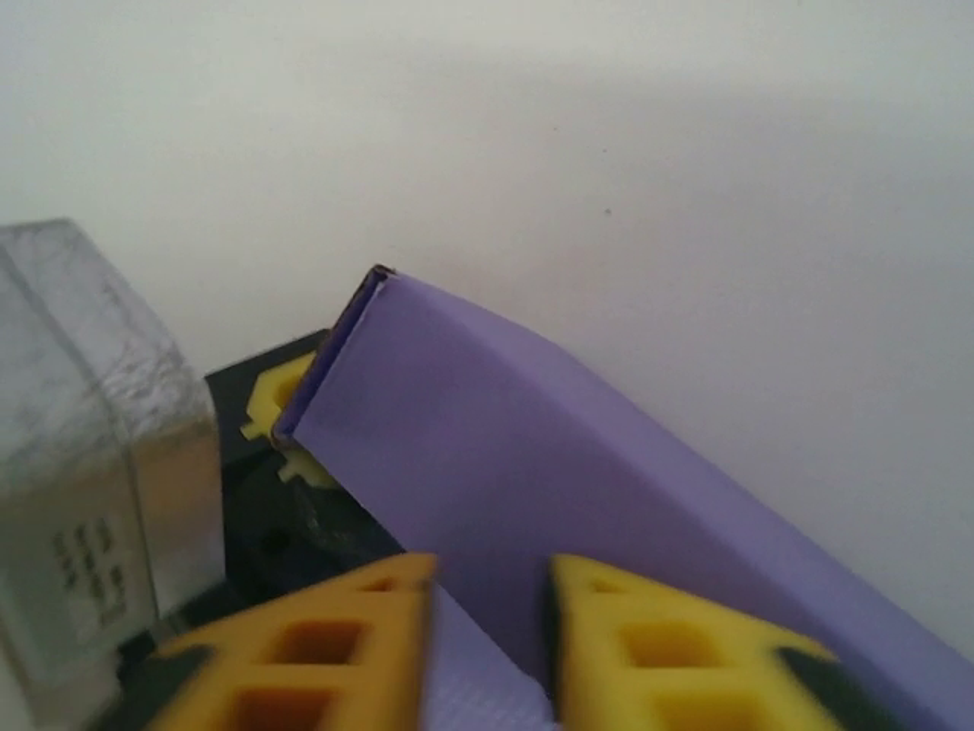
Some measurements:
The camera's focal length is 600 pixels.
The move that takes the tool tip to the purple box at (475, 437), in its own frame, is 0.1 inches left, 0.7 inches up and 0.6 inches forward.
